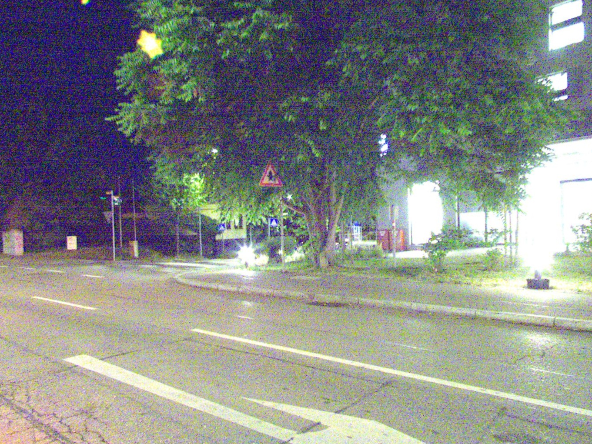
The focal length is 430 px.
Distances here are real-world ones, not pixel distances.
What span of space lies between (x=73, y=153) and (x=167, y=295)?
23.9 m

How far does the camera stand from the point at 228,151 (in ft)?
48.8

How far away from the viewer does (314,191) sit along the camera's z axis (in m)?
13.3

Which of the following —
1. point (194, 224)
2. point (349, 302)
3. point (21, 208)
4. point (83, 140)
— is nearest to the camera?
point (349, 302)

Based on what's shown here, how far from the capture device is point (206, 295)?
9961mm

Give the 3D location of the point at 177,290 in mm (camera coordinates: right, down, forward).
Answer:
(-3043, 1703, 11064)

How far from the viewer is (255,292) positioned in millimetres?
10082

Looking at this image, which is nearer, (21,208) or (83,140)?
(21,208)

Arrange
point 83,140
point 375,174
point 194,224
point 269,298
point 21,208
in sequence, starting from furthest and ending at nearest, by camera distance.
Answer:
point 194,224, point 83,140, point 21,208, point 375,174, point 269,298

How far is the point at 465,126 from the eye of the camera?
8.29m

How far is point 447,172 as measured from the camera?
11.6 m

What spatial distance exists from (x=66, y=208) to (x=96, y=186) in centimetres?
355

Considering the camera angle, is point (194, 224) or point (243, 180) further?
point (194, 224)

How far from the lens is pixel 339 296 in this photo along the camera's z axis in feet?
28.5

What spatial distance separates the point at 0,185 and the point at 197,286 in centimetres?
2280

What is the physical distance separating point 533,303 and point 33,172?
34377 mm

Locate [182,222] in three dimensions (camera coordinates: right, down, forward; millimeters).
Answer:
(-8746, 11, 33250)

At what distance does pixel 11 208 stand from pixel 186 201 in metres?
14.4

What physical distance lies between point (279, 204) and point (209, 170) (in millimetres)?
3732

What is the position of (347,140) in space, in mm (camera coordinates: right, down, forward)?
(1241, -1910, 10488)

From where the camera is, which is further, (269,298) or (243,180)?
(243,180)

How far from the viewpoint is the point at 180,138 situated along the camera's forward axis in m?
11.8

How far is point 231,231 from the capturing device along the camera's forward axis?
4622 centimetres
